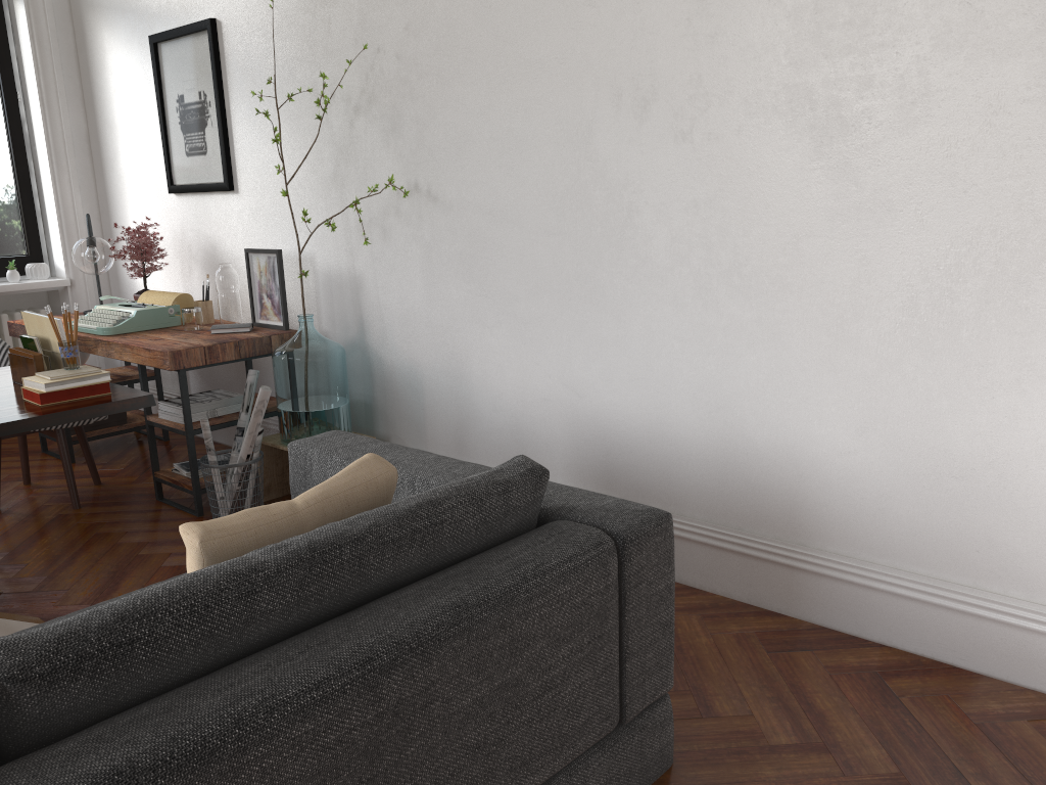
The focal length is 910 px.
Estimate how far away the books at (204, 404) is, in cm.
409.5
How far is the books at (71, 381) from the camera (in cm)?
289.6
